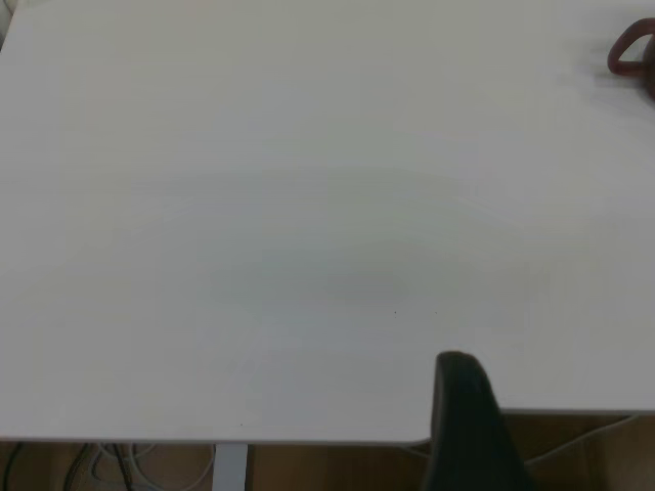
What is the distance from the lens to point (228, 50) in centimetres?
62.3

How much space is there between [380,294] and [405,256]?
0.04 meters

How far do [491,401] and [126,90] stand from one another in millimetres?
579

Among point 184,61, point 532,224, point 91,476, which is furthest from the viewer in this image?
point 91,476

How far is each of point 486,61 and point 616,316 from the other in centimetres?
27.0

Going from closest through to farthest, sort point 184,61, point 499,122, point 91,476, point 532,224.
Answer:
1. point 532,224
2. point 499,122
3. point 184,61
4. point 91,476

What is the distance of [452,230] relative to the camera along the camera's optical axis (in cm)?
52.5

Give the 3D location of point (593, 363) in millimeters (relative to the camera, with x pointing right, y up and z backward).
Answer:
(192, -82, -469)

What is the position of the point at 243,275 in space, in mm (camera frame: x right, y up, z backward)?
(-75, -19, -514)

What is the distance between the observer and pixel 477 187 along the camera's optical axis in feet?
1.78

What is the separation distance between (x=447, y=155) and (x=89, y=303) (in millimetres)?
327

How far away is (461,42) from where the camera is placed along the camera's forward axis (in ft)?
2.02

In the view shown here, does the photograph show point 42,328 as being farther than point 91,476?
No

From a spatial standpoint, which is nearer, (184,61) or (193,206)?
(193,206)

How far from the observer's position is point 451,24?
2.059 ft

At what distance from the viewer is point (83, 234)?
53.6 centimetres

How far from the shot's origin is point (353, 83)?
59.9 cm

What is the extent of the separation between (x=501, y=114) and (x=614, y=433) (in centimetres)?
84.4

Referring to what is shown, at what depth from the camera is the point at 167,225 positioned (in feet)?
1.76

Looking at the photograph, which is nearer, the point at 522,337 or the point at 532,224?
the point at 522,337

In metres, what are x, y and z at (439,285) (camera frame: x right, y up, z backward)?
(0.084, -0.026, -0.503)

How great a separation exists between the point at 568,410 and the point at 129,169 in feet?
1.36

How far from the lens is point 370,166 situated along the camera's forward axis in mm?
556
